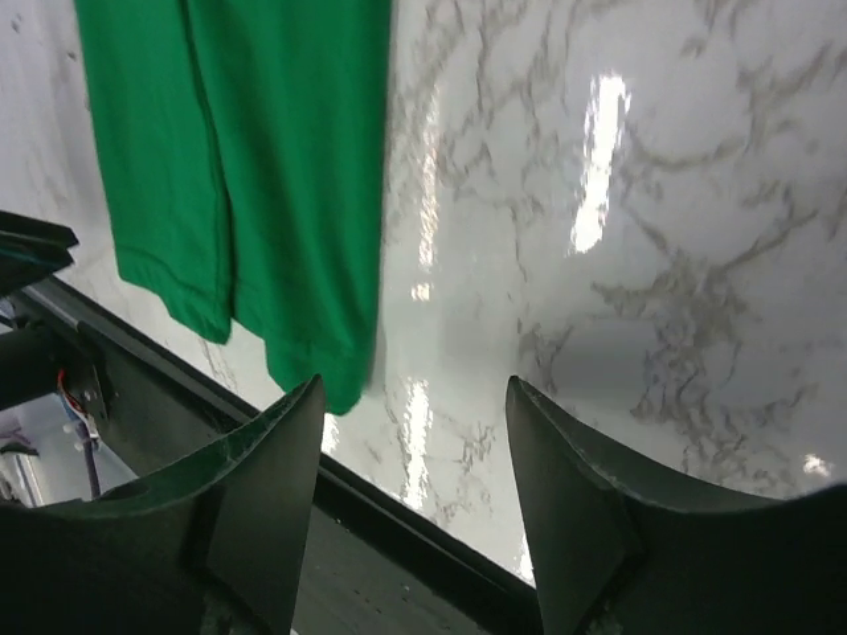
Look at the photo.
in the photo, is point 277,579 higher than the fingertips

No

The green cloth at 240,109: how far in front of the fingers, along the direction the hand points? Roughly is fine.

Approx. 10 centimetres

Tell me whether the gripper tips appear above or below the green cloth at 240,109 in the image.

Below

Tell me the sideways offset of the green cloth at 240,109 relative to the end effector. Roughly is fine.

6 centimetres to the left

